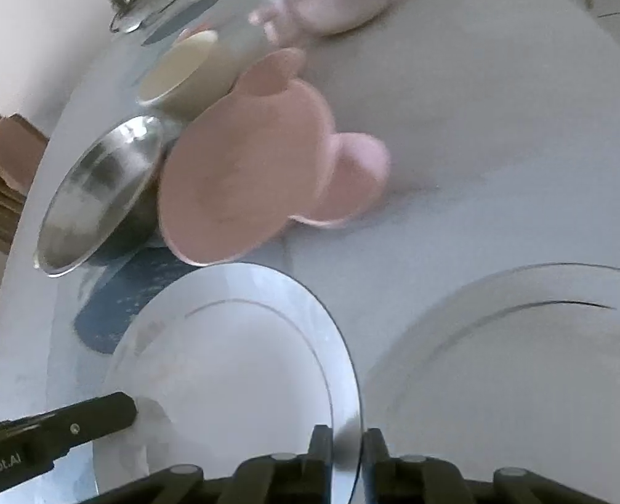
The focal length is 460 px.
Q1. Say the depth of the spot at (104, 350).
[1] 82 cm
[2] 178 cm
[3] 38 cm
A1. [3]

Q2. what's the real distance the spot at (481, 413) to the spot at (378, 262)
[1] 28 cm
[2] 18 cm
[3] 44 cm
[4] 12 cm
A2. [4]

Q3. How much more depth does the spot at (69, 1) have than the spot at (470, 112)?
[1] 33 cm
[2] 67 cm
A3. [2]

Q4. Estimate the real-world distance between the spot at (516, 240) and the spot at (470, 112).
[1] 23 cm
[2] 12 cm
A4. [2]

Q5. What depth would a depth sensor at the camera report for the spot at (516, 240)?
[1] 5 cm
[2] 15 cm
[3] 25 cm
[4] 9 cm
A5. [3]

